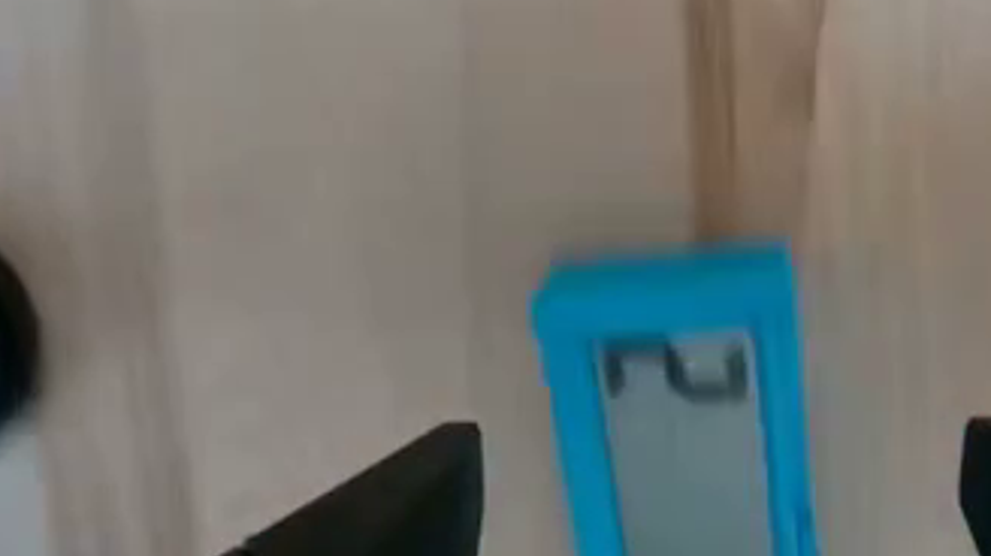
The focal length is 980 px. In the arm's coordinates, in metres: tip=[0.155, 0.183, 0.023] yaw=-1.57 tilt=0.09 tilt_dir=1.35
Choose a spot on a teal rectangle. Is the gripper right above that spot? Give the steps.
Teal rectangle: at (684, 509)
Going straight down, the gripper lands at: (741, 380)
Error right in the image: about -0.007 m
Error up in the image: about -0.020 m
Image right, in the arm's axes = (cos(yaw), sin(yaw)) = (cos(-1.57), sin(-1.57)) = (0.001, -1.000)
Image up, in the arm's axes = (-sin(yaw), cos(yaw)) = (1.000, 0.001)
Move = error right * image right + error up * image up = -0.007 * (0.001, -1.000) + (-0.020) * (1.000, 0.001) = (-0.020, 0.007) m
New position = tip + move = (0.155, 0.183) + (-0.020, 0.007) = (0.135, 0.190) m
Length of the move = sqrt((-0.020)^2 + 0.007^2) = 0.021 m
Lined up (within 0.02 m)? 0.021 >= 0.02, so no
